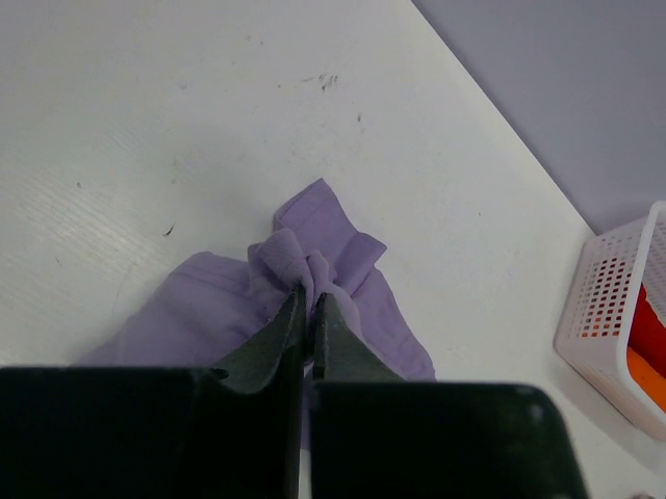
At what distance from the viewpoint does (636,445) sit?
646 millimetres

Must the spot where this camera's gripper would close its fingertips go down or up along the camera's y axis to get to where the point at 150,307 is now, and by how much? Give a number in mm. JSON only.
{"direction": "down", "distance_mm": 25}

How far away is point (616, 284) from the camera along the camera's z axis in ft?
1.704

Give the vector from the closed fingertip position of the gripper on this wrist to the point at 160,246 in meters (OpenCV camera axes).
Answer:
(-0.128, -0.022, 0.169)

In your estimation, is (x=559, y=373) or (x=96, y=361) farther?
(x=559, y=373)

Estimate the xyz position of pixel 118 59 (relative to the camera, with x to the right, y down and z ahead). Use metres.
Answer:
(-0.167, -0.151, 0.315)

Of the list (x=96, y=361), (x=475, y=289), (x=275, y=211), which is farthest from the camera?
(x=475, y=289)

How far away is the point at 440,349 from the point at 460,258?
11.0 centimetres

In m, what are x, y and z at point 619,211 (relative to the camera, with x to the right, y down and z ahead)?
(0.424, -0.060, 0.592)

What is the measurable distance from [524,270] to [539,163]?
0.162 m

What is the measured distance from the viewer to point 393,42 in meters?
0.463

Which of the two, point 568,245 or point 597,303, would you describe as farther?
point 568,245

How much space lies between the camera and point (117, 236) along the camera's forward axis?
0.304 metres

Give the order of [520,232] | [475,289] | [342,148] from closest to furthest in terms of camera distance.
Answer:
[342,148], [475,289], [520,232]

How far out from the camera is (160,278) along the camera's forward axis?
1.038ft

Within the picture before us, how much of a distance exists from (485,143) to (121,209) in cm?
43.5

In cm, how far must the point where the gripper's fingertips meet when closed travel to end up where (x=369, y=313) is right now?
26.9

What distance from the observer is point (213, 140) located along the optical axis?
1.140 ft

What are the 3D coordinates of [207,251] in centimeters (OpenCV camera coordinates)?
(-10.2, -0.1, 33.5)

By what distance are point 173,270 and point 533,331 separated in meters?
0.461

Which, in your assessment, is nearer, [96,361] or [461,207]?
[96,361]

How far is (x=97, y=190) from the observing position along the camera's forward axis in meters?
0.300

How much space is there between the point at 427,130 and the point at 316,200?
17.9 cm

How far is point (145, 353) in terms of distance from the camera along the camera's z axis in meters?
0.305

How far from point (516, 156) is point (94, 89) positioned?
50.3 centimetres

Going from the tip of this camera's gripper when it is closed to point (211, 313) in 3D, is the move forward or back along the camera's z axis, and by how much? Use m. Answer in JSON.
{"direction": "forward", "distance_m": 0.170}

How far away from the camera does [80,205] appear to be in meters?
0.293
